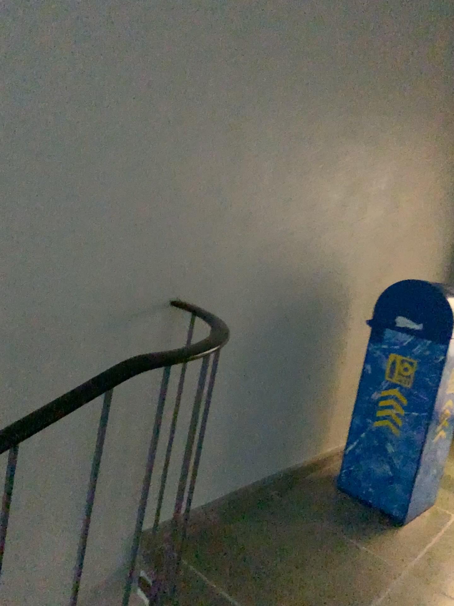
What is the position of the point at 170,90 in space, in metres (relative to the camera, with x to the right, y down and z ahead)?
(-0.16, -0.59, 1.45)

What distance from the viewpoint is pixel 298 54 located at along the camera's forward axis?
184cm

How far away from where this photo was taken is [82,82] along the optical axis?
49.0 inches

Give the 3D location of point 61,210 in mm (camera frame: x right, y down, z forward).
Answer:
(-419, -218, 1287)

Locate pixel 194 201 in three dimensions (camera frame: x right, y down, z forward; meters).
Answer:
(-0.10, -0.31, 1.63)

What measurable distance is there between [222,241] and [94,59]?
73 cm

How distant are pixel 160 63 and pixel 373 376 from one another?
66.4 inches

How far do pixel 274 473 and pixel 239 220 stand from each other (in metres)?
1.30

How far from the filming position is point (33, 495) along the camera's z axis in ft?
4.65

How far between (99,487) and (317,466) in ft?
4.58

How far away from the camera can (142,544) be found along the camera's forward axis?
69.1 inches

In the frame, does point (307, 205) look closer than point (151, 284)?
No

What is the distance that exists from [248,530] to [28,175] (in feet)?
5.14

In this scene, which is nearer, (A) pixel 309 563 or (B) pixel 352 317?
(A) pixel 309 563

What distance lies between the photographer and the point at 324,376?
2.61 meters

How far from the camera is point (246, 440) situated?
218 cm

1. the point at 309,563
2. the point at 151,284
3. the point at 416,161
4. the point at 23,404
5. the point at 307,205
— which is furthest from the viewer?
the point at 416,161

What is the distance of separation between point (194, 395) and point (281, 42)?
1251 mm

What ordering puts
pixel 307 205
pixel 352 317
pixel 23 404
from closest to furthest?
pixel 23 404, pixel 307 205, pixel 352 317

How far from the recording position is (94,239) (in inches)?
54.3

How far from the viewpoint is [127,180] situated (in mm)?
1412

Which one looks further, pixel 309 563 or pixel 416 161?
pixel 416 161

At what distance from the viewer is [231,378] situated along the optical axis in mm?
2004
